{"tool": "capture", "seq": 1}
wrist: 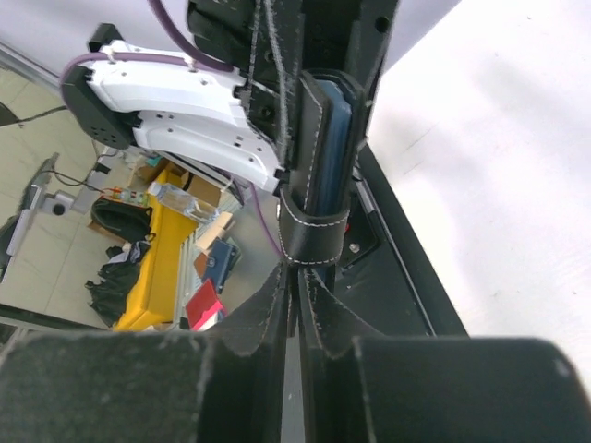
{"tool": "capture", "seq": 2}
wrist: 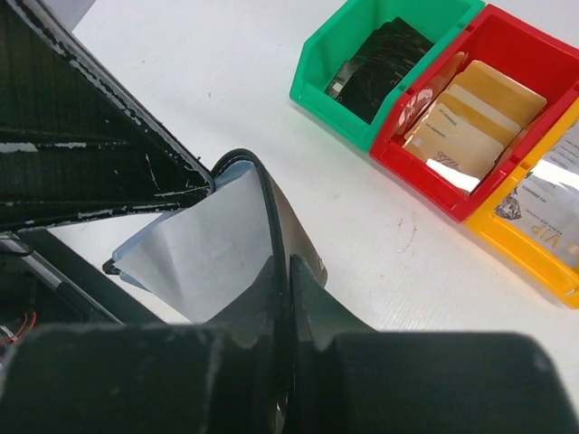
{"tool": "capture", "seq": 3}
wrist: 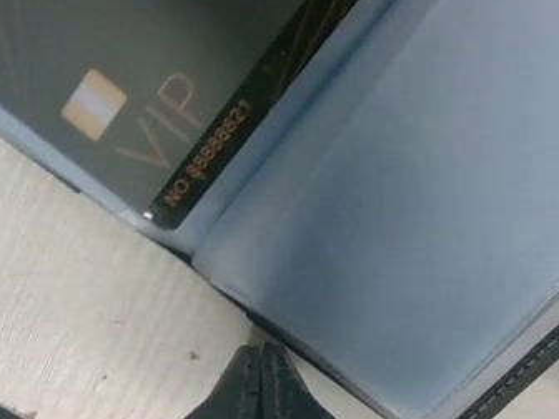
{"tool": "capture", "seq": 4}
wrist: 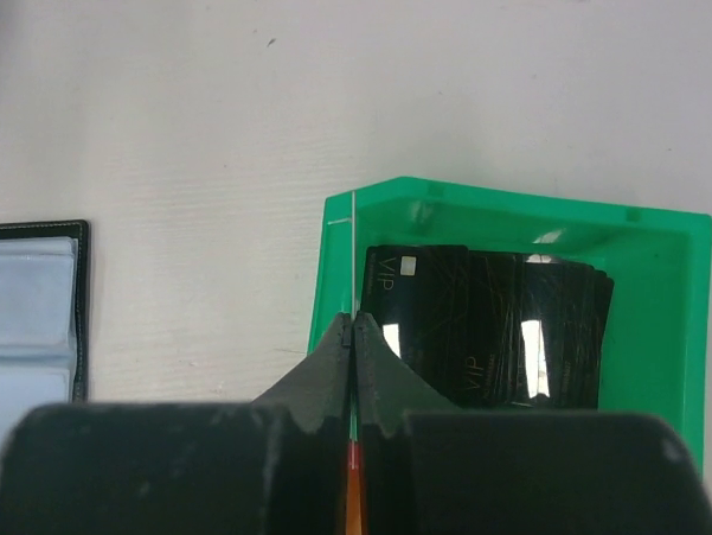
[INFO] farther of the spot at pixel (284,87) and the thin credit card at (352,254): The spot at pixel (284,87)
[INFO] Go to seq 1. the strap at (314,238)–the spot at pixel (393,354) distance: 3.8 in
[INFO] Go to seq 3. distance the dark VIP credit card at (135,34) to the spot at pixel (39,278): 2.5 in
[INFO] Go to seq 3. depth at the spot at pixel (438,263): 4.9 in
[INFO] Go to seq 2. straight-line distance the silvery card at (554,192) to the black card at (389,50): 9.4 in
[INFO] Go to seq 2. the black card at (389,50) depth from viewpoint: 16.5 in
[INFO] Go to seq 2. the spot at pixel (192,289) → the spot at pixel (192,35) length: 19.2 in
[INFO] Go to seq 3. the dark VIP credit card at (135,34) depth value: 4.7 in
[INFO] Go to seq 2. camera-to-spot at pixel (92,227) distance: 18.2 in
